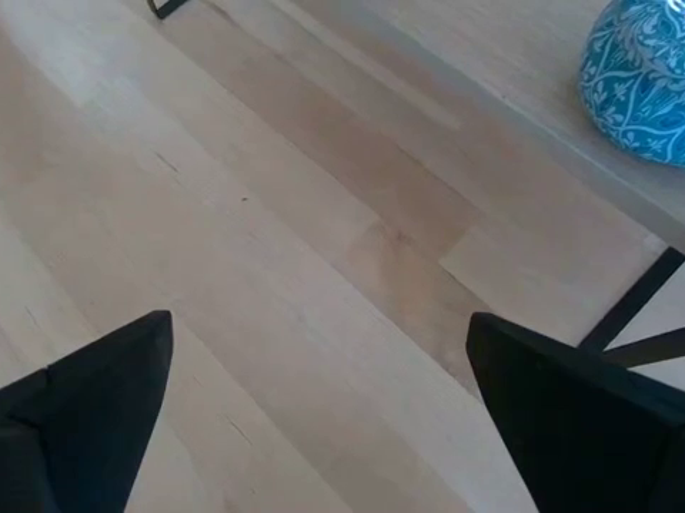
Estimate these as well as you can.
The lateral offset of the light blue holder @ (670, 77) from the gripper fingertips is 0.088 metres right.
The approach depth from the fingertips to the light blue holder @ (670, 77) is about 0.030 metres.
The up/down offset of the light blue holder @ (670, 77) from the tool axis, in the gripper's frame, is 0.057 metres up.
